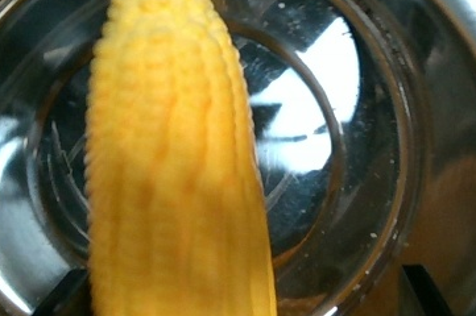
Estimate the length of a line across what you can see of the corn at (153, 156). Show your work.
Actual size: about 4.7 cm
Endpoints: (85, 162), (255, 149)
Size in pixels = sqrt((255 - 85)^2 + (162 - 149)^2) = 170 px
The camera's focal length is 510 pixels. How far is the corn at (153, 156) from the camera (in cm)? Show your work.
Distance from the camera = focal length * actual size / size in pixels = 510 * 4.7 / 170 = 14.1 cm
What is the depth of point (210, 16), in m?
0.14
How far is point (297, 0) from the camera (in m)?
0.21
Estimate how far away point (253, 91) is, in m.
0.23
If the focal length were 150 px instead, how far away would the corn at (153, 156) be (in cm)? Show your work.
Distance from the camera = focal length * actual size / size in pixels = 150 * 4.7 / 170 = 4.1 cm
